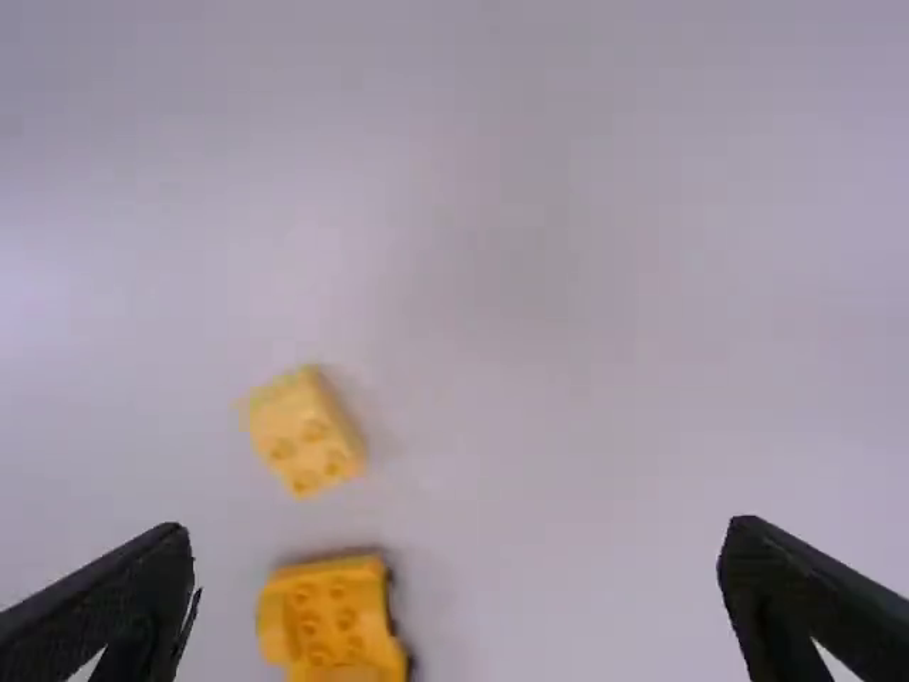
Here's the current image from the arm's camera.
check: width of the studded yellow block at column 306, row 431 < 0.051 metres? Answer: Yep
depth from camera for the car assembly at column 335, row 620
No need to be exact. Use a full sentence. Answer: The distance between the camera and the car assembly at column 335, row 620 comes out to 0.24 metres.
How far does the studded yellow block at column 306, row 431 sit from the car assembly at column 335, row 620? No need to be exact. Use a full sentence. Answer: The car assembly at column 335, row 620 and the studded yellow block at column 306, row 431 sit about 0.09 metres from each other.
